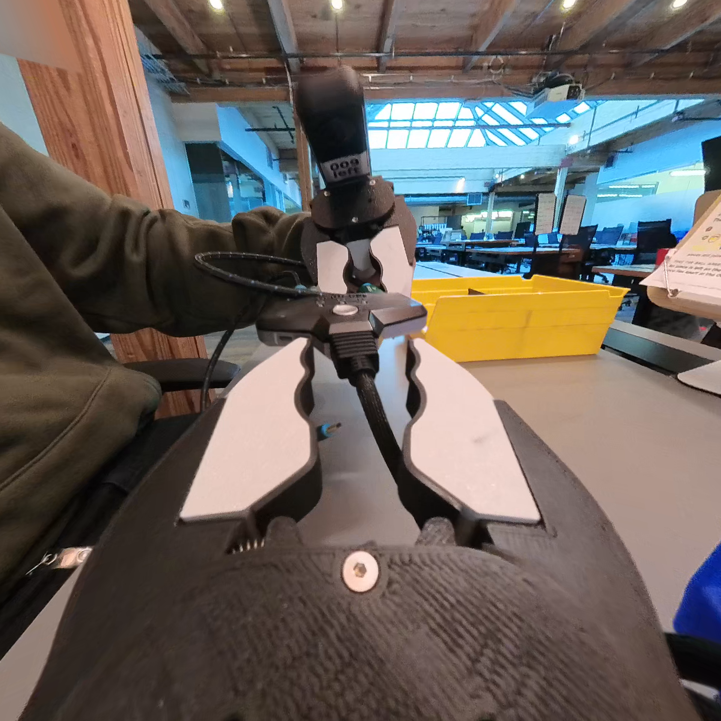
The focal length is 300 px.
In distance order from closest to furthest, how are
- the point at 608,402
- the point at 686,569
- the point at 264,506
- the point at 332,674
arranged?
the point at 332,674, the point at 264,506, the point at 686,569, the point at 608,402

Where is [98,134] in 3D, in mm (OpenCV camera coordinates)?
(-588, -505, 678)

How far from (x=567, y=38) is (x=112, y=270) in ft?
20.865

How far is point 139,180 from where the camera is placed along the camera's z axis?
73.4 centimetres

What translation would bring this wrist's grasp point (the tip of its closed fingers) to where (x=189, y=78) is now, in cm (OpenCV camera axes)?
(-234.2, -385.6, 399.7)

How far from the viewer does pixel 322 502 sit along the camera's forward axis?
21.6 cm

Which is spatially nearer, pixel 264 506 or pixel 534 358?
pixel 264 506

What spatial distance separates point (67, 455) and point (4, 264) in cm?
14.9

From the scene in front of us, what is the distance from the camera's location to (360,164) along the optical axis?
24.9 cm

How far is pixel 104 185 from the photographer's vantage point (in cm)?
71.2

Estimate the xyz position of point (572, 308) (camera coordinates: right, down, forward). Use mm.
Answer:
(300, -74, 429)

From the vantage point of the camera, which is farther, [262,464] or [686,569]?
[686,569]

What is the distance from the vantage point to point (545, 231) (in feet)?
8.680

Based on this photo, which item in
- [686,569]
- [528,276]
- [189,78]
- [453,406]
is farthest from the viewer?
[189,78]

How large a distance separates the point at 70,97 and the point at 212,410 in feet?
3.268

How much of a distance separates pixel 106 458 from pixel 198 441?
25.3 centimetres

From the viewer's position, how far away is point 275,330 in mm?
166

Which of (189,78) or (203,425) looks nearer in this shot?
(203,425)

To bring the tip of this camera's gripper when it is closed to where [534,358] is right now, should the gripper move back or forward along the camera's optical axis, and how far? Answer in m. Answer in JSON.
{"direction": "forward", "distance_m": 0.321}

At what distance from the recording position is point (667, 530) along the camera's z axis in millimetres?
190

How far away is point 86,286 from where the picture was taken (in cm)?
30.4

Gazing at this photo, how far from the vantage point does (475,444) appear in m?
0.078

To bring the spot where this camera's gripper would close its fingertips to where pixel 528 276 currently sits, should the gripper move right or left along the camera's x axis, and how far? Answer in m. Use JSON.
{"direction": "right", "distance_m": 1.820}

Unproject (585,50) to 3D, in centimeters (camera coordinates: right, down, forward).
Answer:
(292.1, -402.4, 393.1)

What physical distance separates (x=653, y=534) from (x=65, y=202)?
0.529 meters

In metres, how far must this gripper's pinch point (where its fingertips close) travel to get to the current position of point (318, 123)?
0.163

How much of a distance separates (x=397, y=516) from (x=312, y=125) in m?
0.269
